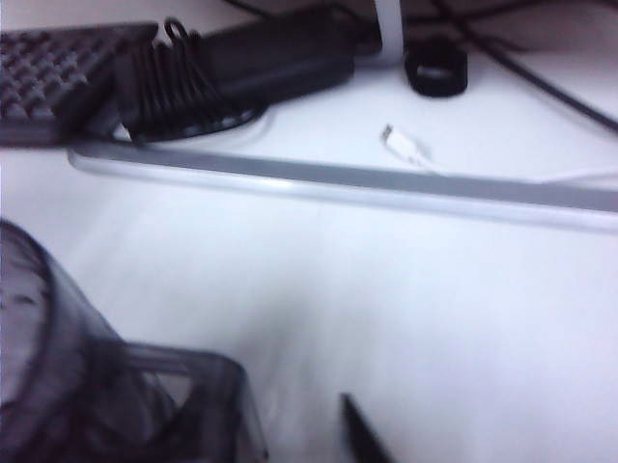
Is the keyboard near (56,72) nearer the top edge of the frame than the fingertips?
Yes.
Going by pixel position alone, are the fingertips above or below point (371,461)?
The fingertips appear above point (371,461) in the photo.
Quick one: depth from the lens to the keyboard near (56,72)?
0.294 metres.
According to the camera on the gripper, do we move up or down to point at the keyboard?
Should be up.
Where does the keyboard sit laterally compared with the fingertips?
It's 0.168 metres left.
